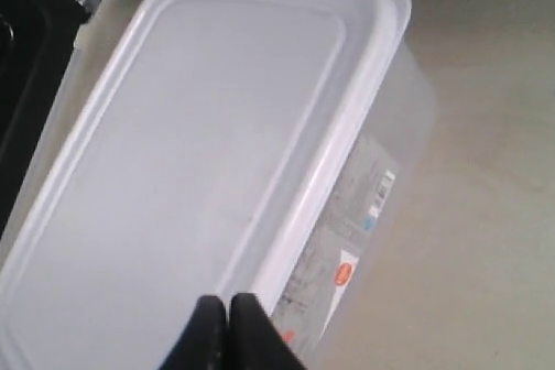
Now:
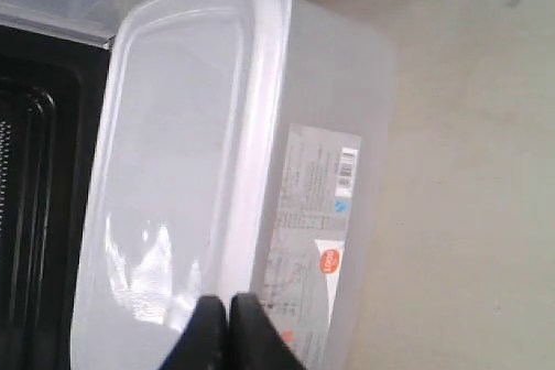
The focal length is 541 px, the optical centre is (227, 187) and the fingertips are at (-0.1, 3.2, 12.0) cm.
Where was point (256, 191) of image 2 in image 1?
[324, 184]
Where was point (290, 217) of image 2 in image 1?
[334, 219]
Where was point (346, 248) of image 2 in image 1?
[357, 266]
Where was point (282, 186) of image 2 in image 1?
[339, 186]
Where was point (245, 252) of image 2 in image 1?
[297, 239]
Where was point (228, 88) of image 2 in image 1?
[314, 78]
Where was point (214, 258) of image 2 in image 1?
[256, 236]
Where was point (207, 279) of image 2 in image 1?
[240, 257]
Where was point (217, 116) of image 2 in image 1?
[291, 101]
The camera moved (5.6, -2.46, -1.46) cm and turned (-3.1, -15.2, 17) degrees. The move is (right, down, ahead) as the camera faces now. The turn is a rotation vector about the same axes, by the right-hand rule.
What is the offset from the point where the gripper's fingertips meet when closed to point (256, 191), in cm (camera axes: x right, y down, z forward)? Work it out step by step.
Match in image 1: (324, 184)
Lens distortion: small
Corrected for the turn = (324, 184) rotated by (3.1, 15.2, -17) degrees = (471, 100)
Disparity in x = 471 − 256 = 215 px
Pixels from centre = 471 − 227 = 244 px
Depth = (focal length × move right − pixels from centre × move ahead) ÷ disparity = (541 × 5.6 − 244 × (-1.46)) ÷ 215 = (3029.6 − (-356.24)) ÷ 215 = 3385.84 ÷ 215 = 15.7 cm
Right of the camera = (x − centre x) × depth ÷ focal length = (256 − 227) × 15.7 ÷ 541 = 0.8 cm
Down from the camera = (y − centre y) × depth ÷ focal length = (191 − 187) × 15.7 ÷ 541 = 0.1 cm
From the fingertips = (right, down, depth) − fingertips = (0.8, 0.1, 15.7) − (-0.1, 3.2, 12.0) = (0.9, -3.1, 3.7) cm
Between the fingers? no
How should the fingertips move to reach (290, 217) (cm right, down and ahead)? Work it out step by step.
Match in image 1: (334, 219)
Lens distortion: small
Corrected for the turn = (334, 219) rotated by (3.1, 15.2, -17) degrees = (494, 133)
Disparity in x = 494 − 290 = 204 px
Pixels from centre = 494 − 227 = 267 px
Depth = (focal length × move right − pixels from centre × move ahead) ÷ disparity = (541 × 5.6 − 267 × (-1.46)) ÷ 204 = (3029.6 − (-389.82)) ÷ 204 = 3419.42 ÷ 204 = 16.8 cm
Right of the camera = (x − centre x) × depth ÷ focal length = (290 − 227) × 16.8 ÷ 541 = 2.0 cm
Down from the camera = (y − centre y) × depth ÷ focal length = (217 − 187) × 16.8 ÷ 541 = 0.9 cm
From the fingertips = (right, down, depth) − fingertips = (2.0, 0.9, 16.8) − (-0.1, 3.2, 12.0) = (2.1, -2.3, 4.8) cm
Between the fingers? no
